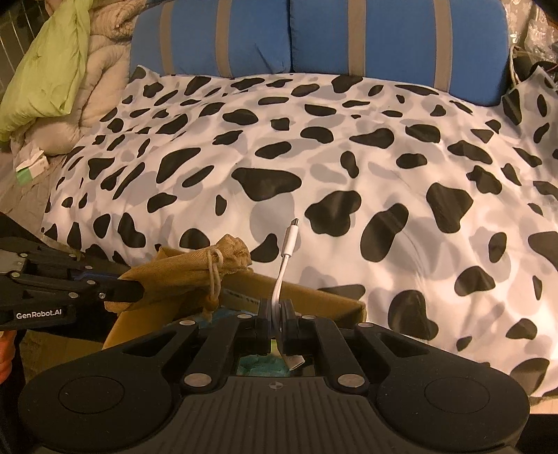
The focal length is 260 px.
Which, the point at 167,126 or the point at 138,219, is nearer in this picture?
the point at 138,219

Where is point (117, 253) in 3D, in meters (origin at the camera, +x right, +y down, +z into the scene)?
(-0.306, 0.020, 0.440)

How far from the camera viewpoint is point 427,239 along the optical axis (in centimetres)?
26.4

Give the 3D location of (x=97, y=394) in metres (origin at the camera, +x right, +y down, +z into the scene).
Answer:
(-0.042, 0.035, 0.043)

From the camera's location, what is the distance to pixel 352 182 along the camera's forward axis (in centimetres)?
33.9

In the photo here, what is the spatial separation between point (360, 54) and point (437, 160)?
37.6 centimetres

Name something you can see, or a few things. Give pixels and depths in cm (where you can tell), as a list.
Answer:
- cow-print duvet (314, 168): 37.3 cm
- box (314, 297): 24.4 cm
- short white adapter cable (288, 251)

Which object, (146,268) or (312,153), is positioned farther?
(312,153)

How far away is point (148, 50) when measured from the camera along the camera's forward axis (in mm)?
621

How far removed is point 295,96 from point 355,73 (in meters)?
0.182

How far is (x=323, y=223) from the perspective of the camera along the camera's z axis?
310 millimetres

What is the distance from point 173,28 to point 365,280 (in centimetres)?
87.8

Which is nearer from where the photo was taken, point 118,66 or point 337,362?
point 337,362

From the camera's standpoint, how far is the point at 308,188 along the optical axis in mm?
347

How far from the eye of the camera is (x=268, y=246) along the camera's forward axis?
32.1 cm

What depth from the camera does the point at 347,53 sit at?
1.666 ft

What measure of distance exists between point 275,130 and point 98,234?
0.408m

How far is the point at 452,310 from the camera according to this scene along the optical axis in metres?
0.239
